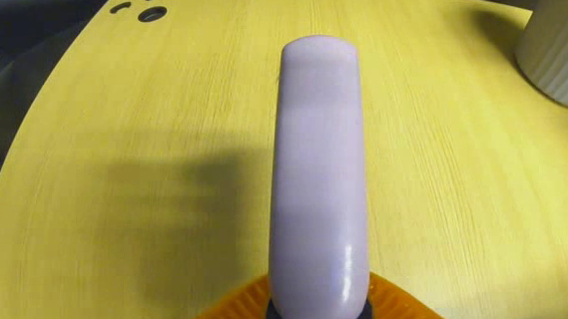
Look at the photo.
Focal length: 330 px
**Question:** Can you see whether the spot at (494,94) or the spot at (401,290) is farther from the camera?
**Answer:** the spot at (494,94)

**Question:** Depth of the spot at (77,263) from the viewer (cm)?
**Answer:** 26.2 cm

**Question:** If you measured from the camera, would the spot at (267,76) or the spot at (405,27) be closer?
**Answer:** the spot at (267,76)

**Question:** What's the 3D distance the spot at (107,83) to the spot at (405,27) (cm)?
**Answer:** 47.4 cm

